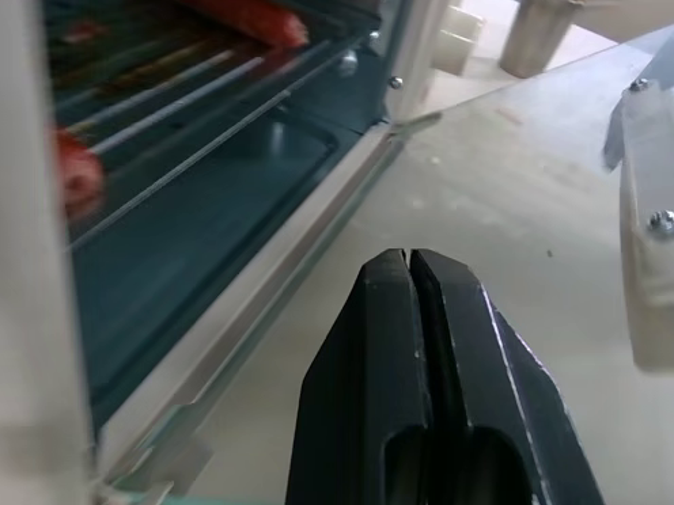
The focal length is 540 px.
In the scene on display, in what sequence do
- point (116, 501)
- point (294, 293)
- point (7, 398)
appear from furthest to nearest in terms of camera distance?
1. point (294, 293)
2. point (116, 501)
3. point (7, 398)

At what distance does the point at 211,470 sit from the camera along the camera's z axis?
0.17 metres

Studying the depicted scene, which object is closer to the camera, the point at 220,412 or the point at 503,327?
the point at 503,327

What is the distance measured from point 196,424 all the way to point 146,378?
0.02 m

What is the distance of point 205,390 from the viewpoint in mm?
187

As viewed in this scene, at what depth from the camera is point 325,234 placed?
0.886ft

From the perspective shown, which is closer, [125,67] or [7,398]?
[7,398]

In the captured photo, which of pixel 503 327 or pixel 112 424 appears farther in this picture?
pixel 112 424

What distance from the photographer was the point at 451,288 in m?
0.07

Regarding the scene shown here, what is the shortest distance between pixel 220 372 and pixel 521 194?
0.24 m

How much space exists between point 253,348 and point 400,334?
0.477ft

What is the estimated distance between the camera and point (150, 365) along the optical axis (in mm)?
190

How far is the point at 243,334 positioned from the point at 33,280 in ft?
0.40

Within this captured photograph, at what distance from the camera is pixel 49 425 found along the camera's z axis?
0.11 m

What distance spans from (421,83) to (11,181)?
27.4 centimetres

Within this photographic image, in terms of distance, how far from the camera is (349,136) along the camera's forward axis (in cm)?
34.0

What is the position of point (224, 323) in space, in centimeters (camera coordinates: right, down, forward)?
(-4.2, 2.7, 20.7)

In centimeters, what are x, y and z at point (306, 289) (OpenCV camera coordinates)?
(-1.3, 1.6, 23.4)

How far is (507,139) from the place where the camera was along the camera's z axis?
0.40 meters

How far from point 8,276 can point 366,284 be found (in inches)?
2.21

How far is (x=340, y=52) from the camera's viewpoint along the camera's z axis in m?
0.30

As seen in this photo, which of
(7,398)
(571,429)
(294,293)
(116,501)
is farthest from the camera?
(294,293)

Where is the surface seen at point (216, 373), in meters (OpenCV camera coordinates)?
(-0.042, 0.043, 0.193)
